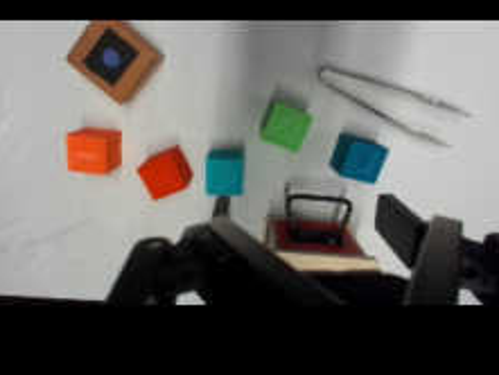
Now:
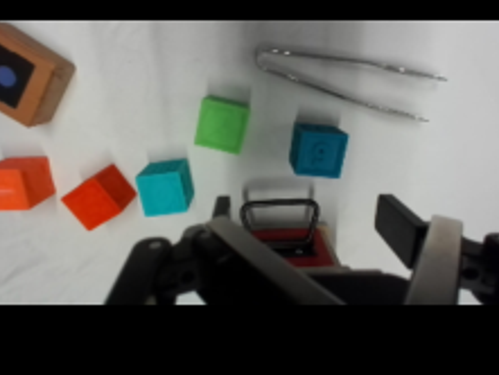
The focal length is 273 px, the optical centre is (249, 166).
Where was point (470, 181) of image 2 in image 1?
[475, 202]
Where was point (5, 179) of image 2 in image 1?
[92, 146]
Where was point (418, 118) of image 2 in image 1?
[442, 143]
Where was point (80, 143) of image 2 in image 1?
[153, 123]
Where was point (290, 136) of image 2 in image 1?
[334, 143]
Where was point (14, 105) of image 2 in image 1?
[113, 83]
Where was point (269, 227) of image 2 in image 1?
[302, 219]
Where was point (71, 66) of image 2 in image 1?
[161, 57]
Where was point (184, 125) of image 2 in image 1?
[247, 121]
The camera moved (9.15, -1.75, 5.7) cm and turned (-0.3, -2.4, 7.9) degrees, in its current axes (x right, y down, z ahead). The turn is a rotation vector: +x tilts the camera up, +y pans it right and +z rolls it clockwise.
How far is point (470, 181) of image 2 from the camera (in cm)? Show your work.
In image 1: (475, 202)
Lens distortion: small
Corrected for the turn = (475, 202) rotated by (0.3, 2.4, -7.9) degrees = (498, 169)
Disparity in x = 498 - 470 = 28 px
Pixels from centre = 498 - 249 = 249 px
Depth = (focal length * move right - pixels from centre * move ahead) / disparity = (273 * 9.15 - 249 * 5.7) / 28 = (2497.95 - 1419.3) / 28 = 1078.65 / 28 = 38.5 cm
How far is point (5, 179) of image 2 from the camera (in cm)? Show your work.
In image 1: (92, 146)
Lens distortion: small
Corrected for the turn = (92, 146) rotated by (0.3, 2.4, -7.9) degrees = (105, 166)
Disparity in x = 105 - 5 = 100 px
Pixels from centre = 105 - 249 = -144 px
Depth = (focal length * move right - pixels from centre * move ahead) / disparity = (273 * 9.15 - (-144) * 5.7) / 100 = (2497.95 - (-820.8)) / 100 = 3318.75 / 100 = 33.2 cm
